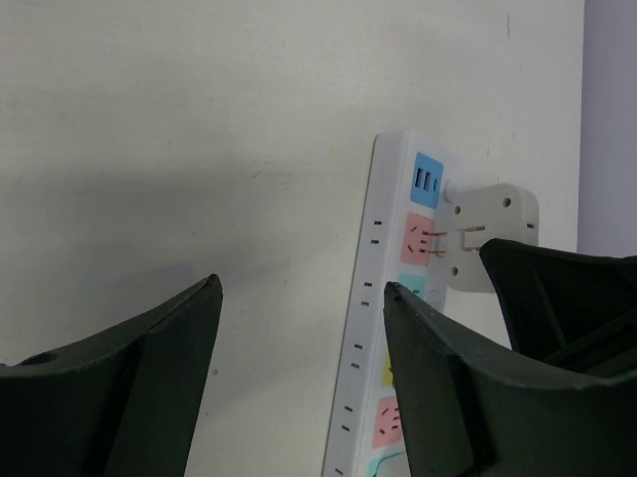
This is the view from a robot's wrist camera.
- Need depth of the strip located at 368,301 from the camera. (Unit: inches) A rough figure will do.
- ~10 in.
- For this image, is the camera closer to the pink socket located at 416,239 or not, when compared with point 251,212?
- Nope.
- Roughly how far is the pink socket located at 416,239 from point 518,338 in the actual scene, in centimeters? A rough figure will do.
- ~10 cm.
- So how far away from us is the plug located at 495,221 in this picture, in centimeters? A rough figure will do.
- ~23 cm.
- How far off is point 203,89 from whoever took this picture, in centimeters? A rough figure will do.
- ~20 cm.
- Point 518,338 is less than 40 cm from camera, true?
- Yep.
